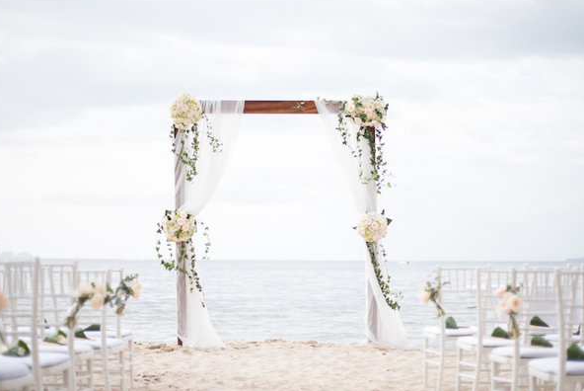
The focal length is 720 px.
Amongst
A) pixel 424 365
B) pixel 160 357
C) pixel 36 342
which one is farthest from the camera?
pixel 160 357

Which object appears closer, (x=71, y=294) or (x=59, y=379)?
(x=71, y=294)

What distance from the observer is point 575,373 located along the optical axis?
3749 millimetres

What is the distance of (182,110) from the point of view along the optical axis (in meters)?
8.05

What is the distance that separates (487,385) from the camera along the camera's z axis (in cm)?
608

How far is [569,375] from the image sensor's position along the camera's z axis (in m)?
3.75

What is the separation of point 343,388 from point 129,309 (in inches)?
430

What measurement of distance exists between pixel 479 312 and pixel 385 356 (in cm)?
299

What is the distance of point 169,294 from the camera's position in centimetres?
2072

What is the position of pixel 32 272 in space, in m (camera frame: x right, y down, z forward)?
(-1.51, 0.44, 4.17)

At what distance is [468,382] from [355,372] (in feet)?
3.59

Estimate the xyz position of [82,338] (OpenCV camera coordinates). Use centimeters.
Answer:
(-150, 102, 515)

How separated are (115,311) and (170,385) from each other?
1265 millimetres

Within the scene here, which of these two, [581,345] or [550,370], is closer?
[550,370]

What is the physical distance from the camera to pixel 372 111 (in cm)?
814

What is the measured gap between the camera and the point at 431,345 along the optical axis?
10.5 m

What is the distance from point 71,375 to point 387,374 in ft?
10.8

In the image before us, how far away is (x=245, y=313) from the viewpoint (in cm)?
1709

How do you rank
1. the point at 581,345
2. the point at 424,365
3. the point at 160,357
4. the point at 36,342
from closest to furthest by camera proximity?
the point at 36,342 < the point at 581,345 < the point at 424,365 < the point at 160,357

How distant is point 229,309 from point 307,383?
12.0 m

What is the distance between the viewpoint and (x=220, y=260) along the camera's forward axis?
166 ft

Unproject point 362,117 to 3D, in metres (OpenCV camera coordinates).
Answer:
(0.81, -0.89, 8.19)

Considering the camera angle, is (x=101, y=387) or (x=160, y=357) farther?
(x=160, y=357)
